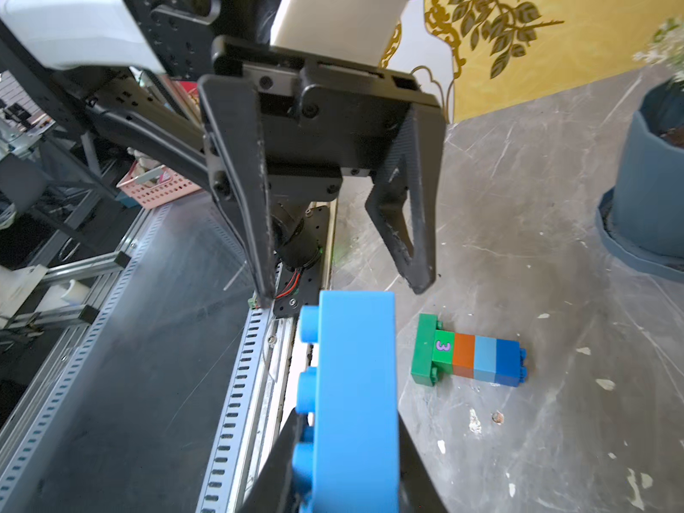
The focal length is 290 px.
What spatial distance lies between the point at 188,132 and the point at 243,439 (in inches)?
13.48

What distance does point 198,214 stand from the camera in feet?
2.233

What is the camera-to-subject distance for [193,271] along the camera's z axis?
1.830 ft

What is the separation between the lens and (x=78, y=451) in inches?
15.79

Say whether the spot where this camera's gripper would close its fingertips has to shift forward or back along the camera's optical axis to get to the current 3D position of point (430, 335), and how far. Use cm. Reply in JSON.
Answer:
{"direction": "forward", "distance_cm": 21.2}

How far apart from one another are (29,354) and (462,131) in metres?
1.006

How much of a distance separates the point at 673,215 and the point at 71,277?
1.054 metres

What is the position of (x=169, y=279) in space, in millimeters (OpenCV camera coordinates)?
(-345, 43, 571)

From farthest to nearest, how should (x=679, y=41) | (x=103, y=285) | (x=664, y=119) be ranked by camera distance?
(x=103, y=285) > (x=664, y=119) > (x=679, y=41)

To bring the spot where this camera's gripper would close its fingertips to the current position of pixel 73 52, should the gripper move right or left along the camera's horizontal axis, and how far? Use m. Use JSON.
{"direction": "left", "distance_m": 0.220}

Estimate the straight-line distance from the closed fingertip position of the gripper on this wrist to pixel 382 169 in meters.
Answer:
0.114

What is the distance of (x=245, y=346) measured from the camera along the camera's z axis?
41.0 cm

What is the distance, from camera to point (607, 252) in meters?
0.328

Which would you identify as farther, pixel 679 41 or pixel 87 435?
pixel 87 435

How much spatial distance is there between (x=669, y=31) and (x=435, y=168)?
246 mm

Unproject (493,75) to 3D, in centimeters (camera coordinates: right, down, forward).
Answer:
(26.9, -30.0, 51.9)

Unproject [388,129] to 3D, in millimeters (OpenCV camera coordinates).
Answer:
(22, -56, 137)

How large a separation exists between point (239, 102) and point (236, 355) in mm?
371

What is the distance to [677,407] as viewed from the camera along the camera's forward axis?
0.240 meters

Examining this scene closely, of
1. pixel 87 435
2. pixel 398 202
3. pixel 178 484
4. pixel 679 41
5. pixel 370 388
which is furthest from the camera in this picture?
pixel 87 435

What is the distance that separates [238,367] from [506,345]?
32.7 centimetres

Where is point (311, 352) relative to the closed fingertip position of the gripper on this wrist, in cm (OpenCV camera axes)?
(-4.0, 6.6, 28.1)

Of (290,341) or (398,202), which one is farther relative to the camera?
(290,341)

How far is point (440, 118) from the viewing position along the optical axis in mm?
135

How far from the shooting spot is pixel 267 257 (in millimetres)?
113

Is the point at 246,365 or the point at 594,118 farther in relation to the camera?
the point at 594,118

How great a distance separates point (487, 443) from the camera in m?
0.266
